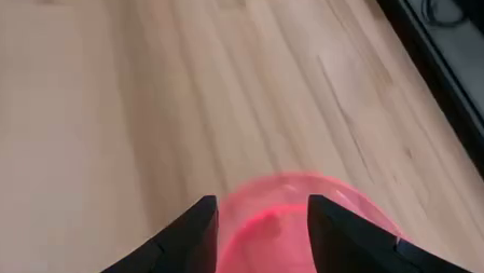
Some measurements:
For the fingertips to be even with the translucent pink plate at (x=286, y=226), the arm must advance 0.10 m.
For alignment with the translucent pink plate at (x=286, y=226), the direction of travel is right.
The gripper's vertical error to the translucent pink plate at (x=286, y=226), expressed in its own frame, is 0.07 m down.
